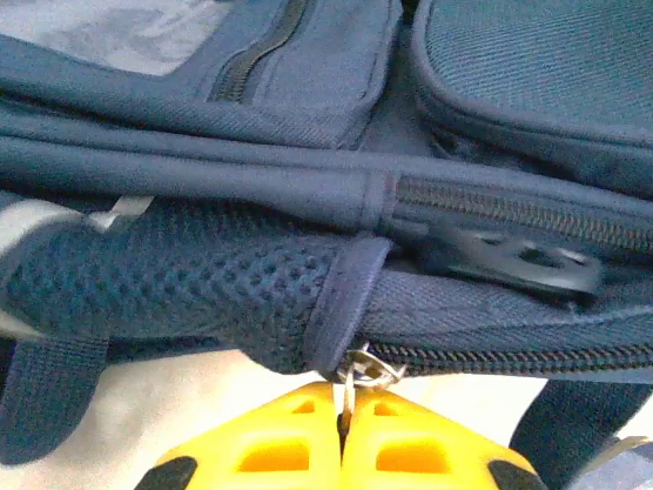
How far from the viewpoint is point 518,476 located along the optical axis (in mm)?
60

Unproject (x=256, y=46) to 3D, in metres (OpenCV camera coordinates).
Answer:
(-0.024, -0.068, 0.159)

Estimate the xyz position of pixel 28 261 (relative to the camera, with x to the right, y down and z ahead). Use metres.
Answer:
(-0.059, 0.003, 0.093)

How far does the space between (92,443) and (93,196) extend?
11.2 centimetres

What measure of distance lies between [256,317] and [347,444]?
0.094 ft

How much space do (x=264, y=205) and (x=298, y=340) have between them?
3.5 centimetres

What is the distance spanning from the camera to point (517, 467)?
0.062 metres

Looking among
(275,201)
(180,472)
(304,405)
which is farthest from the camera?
(275,201)

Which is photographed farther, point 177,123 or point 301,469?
point 177,123

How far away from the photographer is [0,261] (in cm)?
9.4

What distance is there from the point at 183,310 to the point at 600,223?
91 millimetres

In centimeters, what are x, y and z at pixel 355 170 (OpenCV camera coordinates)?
(0.7, -1.7, 10.7)

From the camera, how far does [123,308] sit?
90mm

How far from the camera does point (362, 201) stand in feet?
0.334

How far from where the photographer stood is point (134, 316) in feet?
0.296

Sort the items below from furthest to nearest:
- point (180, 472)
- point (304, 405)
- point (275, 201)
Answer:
point (275, 201)
point (304, 405)
point (180, 472)

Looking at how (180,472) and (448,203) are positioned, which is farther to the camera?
(448,203)

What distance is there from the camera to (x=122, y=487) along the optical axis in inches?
6.74

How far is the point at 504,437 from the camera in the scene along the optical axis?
0.192m

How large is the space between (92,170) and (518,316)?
0.327 feet

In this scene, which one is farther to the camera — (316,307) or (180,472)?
(316,307)

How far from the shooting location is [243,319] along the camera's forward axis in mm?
88
